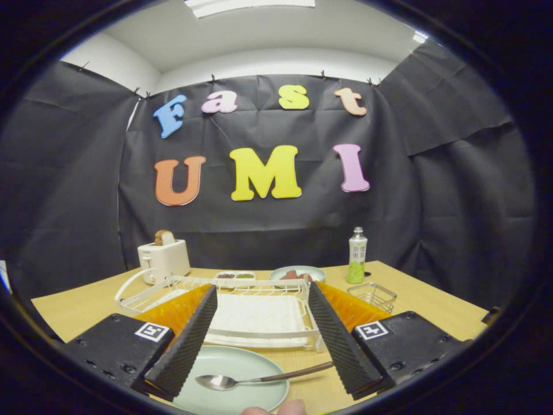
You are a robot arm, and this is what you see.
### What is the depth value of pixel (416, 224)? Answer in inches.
Approx. 34 in

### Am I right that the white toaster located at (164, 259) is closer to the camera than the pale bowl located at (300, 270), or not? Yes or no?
Yes

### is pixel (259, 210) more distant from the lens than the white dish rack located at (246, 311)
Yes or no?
Yes

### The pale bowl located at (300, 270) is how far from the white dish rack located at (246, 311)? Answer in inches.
Approx. 15 in

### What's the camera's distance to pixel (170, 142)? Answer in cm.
Approx. 89 cm

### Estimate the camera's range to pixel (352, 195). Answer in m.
Approx. 0.91 m

